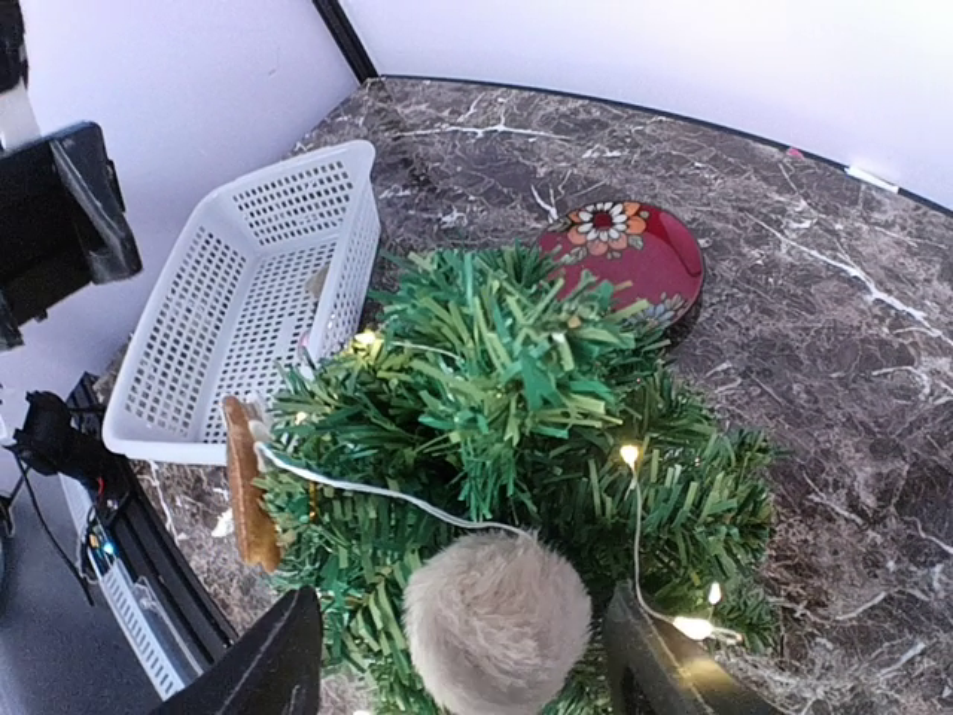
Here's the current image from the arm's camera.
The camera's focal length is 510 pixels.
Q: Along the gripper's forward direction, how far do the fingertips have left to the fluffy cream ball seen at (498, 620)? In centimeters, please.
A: 0.7 centimetres
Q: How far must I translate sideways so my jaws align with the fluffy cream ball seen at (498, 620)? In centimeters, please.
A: 0.8 centimetres to the right
